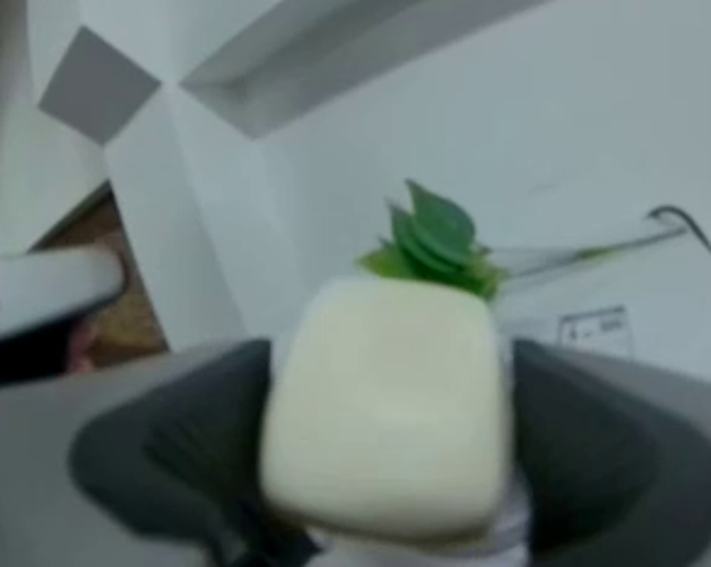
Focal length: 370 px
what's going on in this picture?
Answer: a blurry, tilted close-up shows a pale cream rounded object between two dark gripper fingers, with some green leaves and white surfaces behind it.
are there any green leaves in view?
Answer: yes, there are some
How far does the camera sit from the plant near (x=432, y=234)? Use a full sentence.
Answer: The camera sees the plant near (x=432, y=234) at a depth of 11.3 in.
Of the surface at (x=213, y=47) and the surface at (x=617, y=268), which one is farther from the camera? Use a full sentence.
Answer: Of the pair the surface at (x=617, y=268) and the surface at (x=213, y=47), the one farther out is the surface at (x=213, y=47).
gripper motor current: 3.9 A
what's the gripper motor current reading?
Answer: 3.9 A
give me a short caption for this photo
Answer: a gripper holding a smooth cream-colored object near a bit of greenery.
